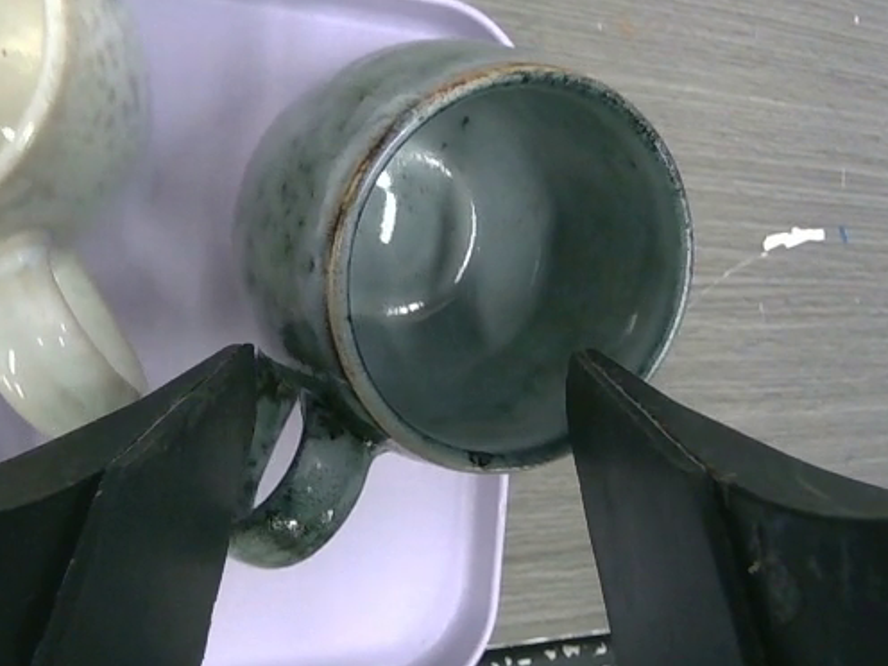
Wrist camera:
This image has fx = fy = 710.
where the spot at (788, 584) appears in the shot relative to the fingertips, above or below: below
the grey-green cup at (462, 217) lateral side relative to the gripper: right
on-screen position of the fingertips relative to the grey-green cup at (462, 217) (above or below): below
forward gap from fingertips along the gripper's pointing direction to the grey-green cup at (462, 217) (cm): 4.3
